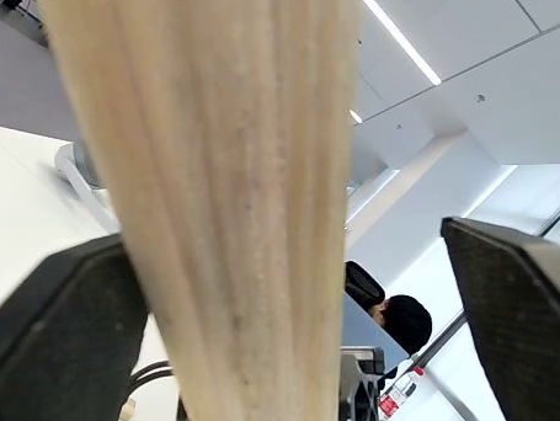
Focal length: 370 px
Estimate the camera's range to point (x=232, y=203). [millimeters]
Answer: 63 mm
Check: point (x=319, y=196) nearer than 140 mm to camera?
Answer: yep
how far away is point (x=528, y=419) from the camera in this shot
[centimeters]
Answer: 6.3 cm
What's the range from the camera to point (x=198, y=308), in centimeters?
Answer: 7.4 cm
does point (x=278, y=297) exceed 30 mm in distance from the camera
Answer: yep
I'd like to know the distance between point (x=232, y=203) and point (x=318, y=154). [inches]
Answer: 0.7 in
